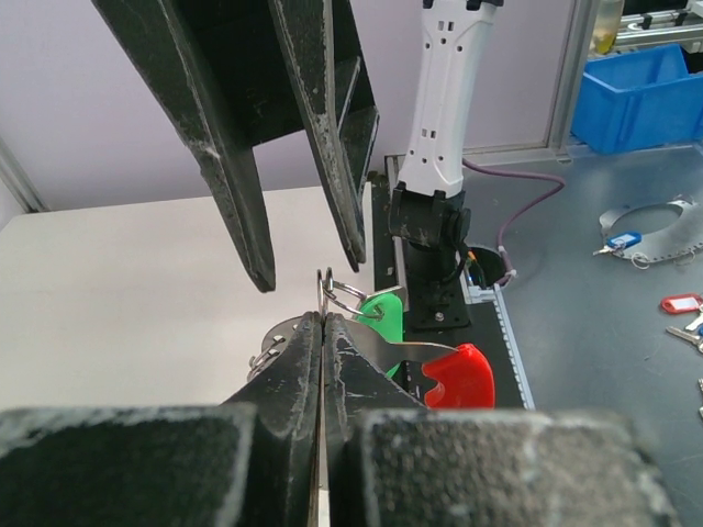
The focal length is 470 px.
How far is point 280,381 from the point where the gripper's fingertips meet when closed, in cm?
6.0

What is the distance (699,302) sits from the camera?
0.572 m

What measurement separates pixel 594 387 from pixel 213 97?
50.7cm

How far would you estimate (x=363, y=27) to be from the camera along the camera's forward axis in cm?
72.5

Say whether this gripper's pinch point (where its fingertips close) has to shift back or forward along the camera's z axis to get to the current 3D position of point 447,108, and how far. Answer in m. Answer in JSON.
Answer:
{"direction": "forward", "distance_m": 0.343}

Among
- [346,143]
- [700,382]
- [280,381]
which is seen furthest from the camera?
[700,382]

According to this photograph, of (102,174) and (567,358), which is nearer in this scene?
(567,358)

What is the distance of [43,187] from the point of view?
0.919 meters

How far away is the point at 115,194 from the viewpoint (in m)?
0.929

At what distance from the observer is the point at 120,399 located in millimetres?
563

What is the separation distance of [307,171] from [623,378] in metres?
0.609

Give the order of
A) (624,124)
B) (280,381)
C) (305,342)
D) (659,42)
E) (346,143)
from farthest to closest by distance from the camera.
(659,42)
(624,124)
(346,143)
(305,342)
(280,381)

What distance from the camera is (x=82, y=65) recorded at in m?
0.758

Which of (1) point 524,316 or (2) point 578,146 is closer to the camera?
(1) point 524,316

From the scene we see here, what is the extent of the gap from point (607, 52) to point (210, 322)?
1062mm

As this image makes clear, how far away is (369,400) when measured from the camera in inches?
3.19

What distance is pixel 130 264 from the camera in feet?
2.450

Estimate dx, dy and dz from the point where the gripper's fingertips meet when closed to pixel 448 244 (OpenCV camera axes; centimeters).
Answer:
(12.3, -4.1, 41.5)

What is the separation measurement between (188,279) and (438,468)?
721 mm

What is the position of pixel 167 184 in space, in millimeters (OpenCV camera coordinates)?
(-365, -155, 915)

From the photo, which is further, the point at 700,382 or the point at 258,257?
the point at 700,382

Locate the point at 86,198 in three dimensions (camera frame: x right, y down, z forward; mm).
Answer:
(-543, -134, 935)

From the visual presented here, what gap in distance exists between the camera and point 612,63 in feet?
2.800

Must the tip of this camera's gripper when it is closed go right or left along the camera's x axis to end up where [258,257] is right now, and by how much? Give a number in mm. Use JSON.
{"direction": "left", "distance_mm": 18}

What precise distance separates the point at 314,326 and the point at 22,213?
1.037 m

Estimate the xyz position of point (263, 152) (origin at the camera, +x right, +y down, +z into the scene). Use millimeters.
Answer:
(-164, -205, 863)

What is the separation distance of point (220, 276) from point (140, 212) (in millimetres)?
267
